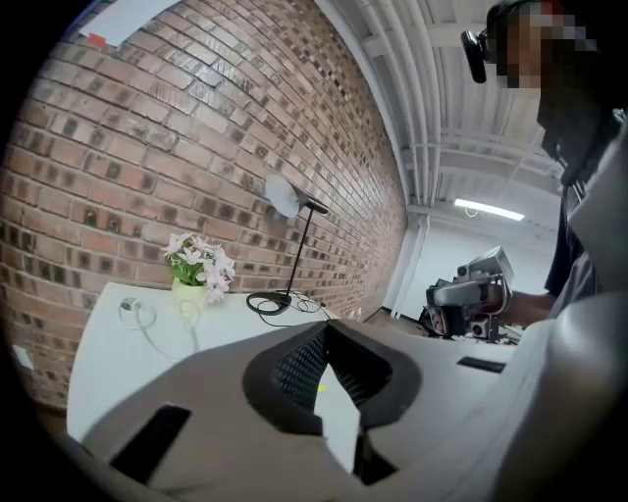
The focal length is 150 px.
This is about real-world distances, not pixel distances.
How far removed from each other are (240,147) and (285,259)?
1.612ft

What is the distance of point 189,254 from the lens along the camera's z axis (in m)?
0.30

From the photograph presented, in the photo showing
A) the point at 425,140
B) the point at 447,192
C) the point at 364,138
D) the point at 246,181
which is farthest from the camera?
the point at 447,192

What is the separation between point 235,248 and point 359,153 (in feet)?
3.26

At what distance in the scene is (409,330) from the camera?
249.3 centimetres

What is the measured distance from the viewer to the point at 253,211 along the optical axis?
0.50 m

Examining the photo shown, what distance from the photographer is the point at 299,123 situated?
20.76 inches

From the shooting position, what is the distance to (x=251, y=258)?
54.0 cm

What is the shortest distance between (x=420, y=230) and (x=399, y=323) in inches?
84.79

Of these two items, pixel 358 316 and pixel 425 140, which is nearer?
pixel 425 140

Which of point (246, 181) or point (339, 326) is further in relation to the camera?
point (246, 181)

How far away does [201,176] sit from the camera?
33.3 cm

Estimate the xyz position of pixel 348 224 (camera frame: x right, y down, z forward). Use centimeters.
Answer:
(16.6, -14.6, 106.7)

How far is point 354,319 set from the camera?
182.8cm

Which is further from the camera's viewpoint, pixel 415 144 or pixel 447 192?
pixel 447 192

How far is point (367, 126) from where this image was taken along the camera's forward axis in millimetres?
944

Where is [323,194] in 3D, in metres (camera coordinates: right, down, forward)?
(-0.015, -0.267, 0.773)

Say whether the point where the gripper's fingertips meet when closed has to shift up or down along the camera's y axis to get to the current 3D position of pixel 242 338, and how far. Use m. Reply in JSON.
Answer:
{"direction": "down", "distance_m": 0.185}

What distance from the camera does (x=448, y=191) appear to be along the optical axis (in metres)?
2.39

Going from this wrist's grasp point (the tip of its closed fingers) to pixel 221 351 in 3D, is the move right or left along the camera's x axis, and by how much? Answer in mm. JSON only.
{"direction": "left", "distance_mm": 57}

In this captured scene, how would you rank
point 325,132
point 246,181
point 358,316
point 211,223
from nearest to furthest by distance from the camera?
point 211,223 → point 246,181 → point 325,132 → point 358,316

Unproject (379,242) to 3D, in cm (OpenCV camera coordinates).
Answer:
(66.9, -1.5, 180.1)

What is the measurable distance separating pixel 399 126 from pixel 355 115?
1.33 m

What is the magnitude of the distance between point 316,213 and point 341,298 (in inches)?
35.54

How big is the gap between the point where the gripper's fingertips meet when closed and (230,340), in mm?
339

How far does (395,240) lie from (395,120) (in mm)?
2001

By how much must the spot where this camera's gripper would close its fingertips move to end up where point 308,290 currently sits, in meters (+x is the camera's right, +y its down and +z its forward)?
(-0.117, 0.240, 0.782)
